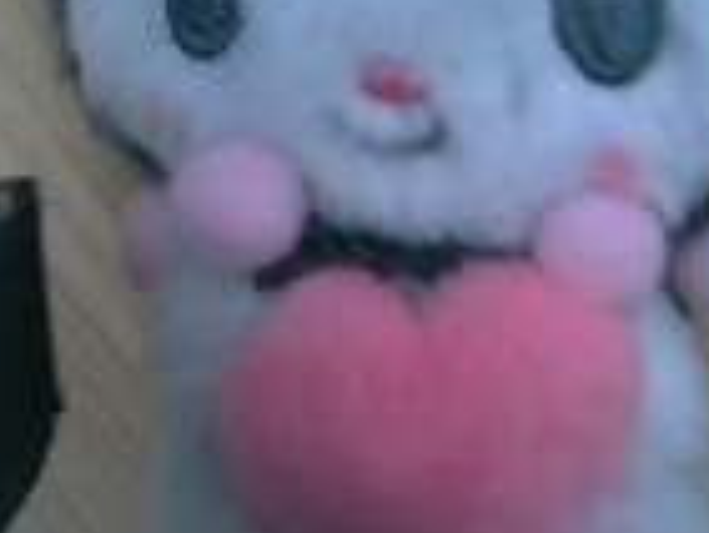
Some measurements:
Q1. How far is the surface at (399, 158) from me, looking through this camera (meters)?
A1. 0.077

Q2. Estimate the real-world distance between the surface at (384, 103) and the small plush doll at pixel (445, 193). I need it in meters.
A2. 0.010

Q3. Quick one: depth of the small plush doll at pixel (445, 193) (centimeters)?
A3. 7.7

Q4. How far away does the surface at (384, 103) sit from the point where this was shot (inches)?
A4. 3.2

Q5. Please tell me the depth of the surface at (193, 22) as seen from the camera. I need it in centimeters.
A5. 7.9

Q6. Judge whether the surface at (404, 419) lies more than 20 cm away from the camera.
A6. No

